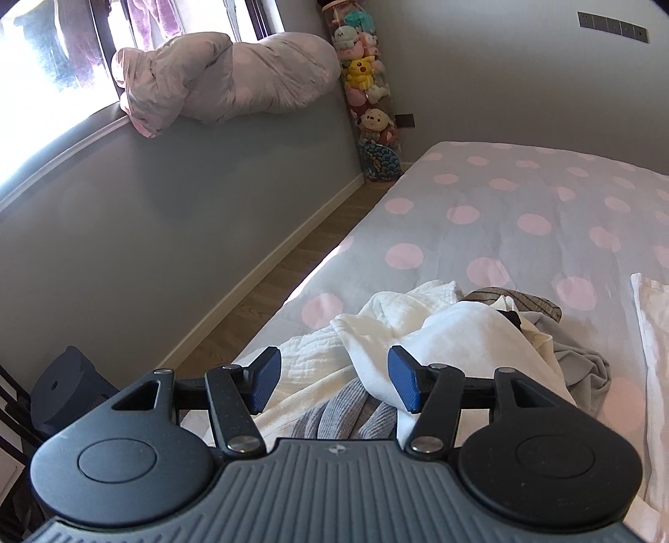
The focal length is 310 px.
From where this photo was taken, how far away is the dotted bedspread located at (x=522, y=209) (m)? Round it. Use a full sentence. The depth of the dotted bedspread located at (x=522, y=209) is 0.54 m.
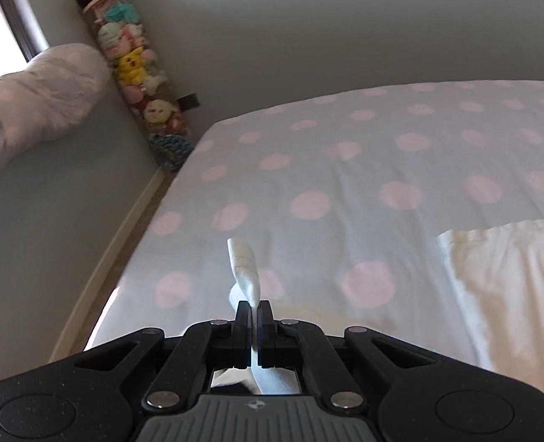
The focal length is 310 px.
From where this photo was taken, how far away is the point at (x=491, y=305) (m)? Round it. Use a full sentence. The depth of the point at (x=491, y=305) is 0.30 m.
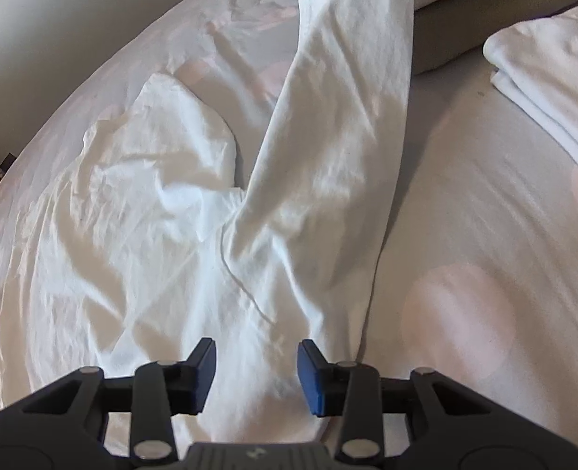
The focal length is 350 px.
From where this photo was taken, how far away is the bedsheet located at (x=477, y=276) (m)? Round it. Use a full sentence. The depth of the bedsheet located at (x=477, y=276) is 0.19 m.
